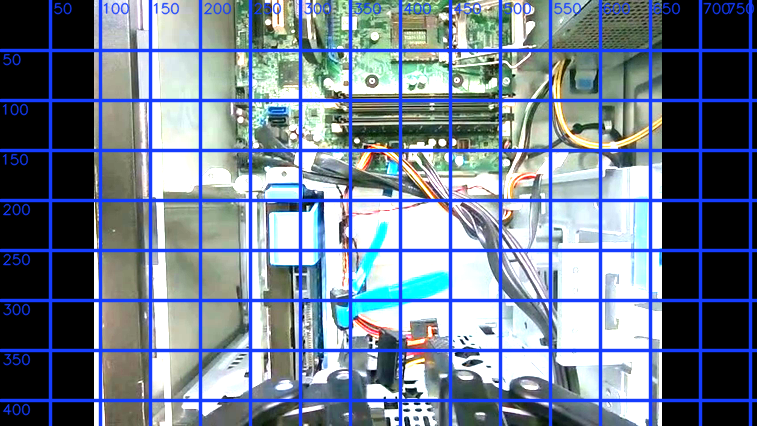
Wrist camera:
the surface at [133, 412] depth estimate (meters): 0.16
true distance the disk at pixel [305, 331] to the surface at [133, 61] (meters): 0.15
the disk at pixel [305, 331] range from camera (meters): 0.18
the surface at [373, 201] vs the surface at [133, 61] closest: surface at [133, 61]
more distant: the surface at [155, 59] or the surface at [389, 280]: surface at [389, 280]
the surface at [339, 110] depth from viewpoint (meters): 0.30
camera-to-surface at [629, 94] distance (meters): 0.32
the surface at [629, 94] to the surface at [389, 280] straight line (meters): 0.28
